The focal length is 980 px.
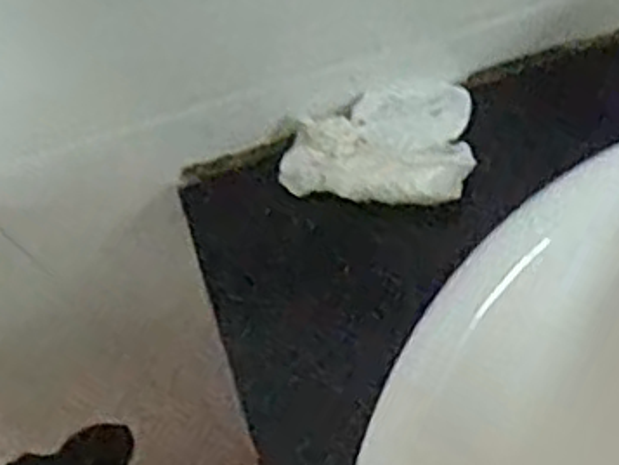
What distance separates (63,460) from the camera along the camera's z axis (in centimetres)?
67.5

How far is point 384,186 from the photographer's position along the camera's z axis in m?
0.503

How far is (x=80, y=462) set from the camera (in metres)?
0.673

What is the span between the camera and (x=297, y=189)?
523 mm
